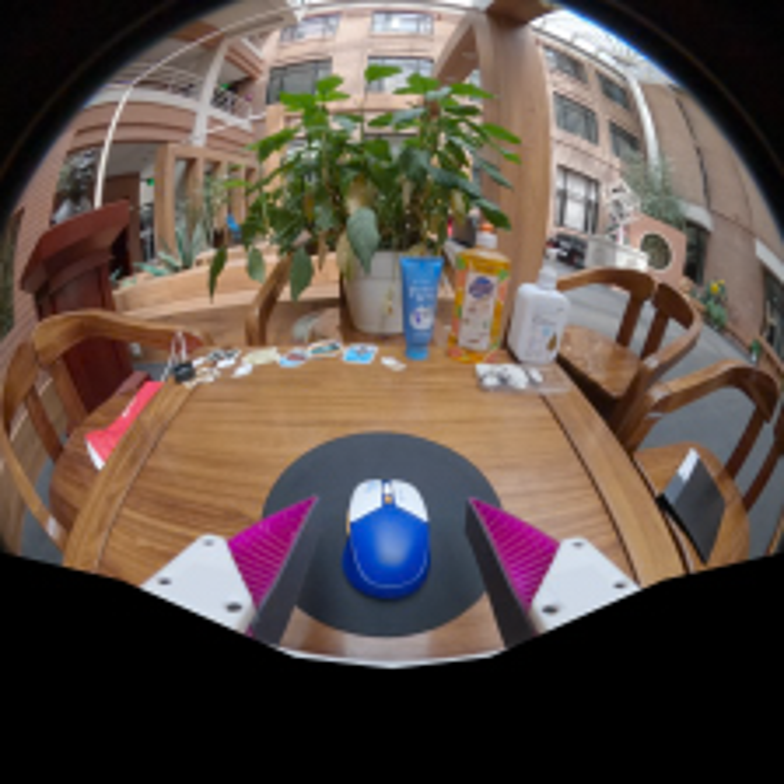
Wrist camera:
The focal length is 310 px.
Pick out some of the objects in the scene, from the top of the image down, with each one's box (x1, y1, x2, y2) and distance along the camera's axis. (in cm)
- orange soap bottle: [448, 224, 511, 364]; 39.9 cm
- blue squeeze tube: [399, 256, 444, 360]; 41.6 cm
- white pump bottle: [508, 262, 570, 364]; 43.2 cm
- wooden chair: [556, 270, 700, 430]; 78.1 cm
- small sticker: [308, 340, 343, 357]; 51.0 cm
- small sticker: [343, 343, 378, 364]; 49.2 cm
- small sticker: [242, 346, 280, 364]; 48.7 cm
- small sticker: [276, 350, 308, 368]; 47.5 cm
- clear plastic packet: [476, 364, 570, 396]; 42.7 cm
- black round mouse pad: [262, 434, 500, 637]; 28.3 cm
- blue computer mouse: [343, 480, 430, 598]; 18.5 cm

